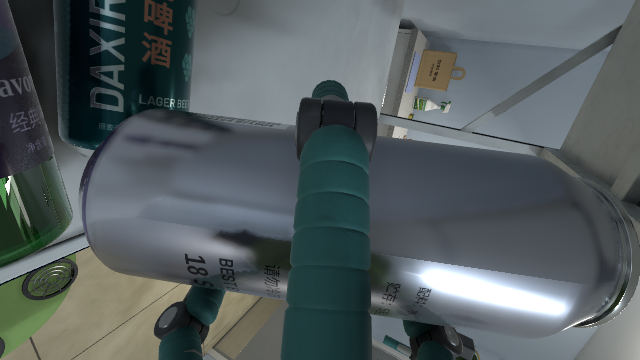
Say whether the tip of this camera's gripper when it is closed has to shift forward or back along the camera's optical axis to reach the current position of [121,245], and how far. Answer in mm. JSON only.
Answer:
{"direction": "back", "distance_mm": 51}

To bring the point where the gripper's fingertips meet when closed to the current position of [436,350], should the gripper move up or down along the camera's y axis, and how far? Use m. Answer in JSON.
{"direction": "down", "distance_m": 0.050}

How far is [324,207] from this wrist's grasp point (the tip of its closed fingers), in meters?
0.087

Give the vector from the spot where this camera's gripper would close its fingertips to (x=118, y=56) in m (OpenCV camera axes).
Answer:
(-0.100, -0.074, 0.004)

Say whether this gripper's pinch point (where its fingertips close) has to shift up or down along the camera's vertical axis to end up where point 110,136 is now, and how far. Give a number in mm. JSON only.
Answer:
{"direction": "up", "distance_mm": 26}

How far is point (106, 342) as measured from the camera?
4.519 ft

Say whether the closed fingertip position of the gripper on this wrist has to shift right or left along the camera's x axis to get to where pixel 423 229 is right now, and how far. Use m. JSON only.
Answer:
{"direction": "right", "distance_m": 0.028}

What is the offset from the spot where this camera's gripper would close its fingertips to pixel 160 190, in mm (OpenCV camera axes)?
(-45, -10, -54)

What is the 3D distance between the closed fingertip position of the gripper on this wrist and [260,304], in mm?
2941

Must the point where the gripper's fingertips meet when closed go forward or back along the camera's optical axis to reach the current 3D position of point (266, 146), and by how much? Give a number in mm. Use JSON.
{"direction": "back", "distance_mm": 48}

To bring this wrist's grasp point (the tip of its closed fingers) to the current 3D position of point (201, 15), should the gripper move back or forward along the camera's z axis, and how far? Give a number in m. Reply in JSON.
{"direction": "forward", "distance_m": 0.098}

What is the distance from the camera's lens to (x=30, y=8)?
14.2 cm

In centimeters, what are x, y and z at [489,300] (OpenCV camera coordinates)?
(4.6, 3.3, 7.4)

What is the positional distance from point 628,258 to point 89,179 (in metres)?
0.155

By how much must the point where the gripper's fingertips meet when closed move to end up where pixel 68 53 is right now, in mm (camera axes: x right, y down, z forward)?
(-123, -75, 2)

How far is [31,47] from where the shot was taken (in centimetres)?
14.7

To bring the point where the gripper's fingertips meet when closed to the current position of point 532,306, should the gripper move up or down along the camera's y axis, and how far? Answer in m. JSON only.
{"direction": "down", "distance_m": 0.022}

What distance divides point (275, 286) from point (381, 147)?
5.4 cm

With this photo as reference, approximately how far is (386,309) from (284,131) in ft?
0.212

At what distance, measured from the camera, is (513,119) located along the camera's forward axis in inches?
77.02
